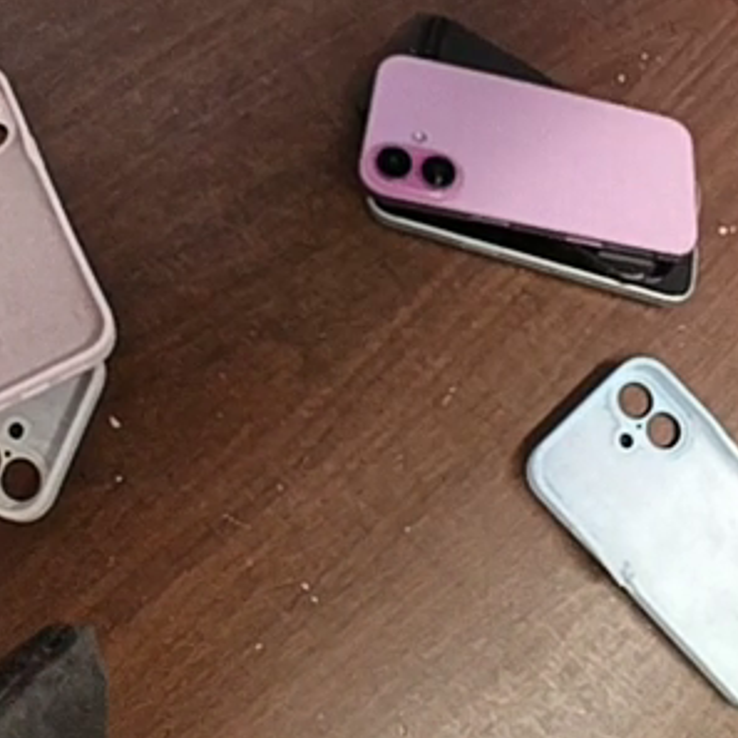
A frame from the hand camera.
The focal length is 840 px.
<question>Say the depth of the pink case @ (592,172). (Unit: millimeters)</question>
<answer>I'd estimate 347 millimeters.</answer>
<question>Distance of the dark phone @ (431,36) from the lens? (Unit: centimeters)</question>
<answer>37 centimeters.</answer>
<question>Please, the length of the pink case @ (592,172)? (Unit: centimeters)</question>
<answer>That's around 14 centimeters.</answer>
